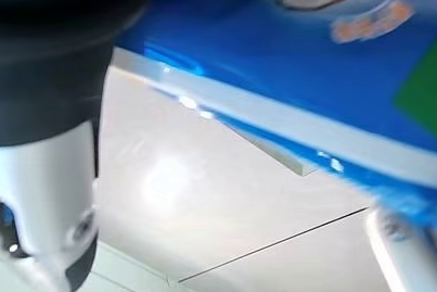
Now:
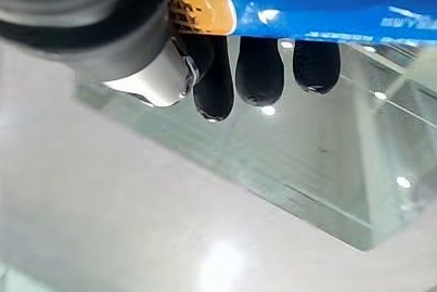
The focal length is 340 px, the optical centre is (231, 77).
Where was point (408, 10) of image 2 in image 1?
moved
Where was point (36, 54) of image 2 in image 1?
moved
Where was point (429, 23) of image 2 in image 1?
moved
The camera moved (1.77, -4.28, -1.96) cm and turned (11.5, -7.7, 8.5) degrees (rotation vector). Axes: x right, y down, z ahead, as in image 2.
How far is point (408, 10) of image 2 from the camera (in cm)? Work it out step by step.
Match in image 1: it moved, so can't triangulate
Depth by eye ~ 8.1 cm
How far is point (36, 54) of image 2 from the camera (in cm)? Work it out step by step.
Match in image 1: it moved, so can't triangulate
Depth by eye ~ 6.9 cm
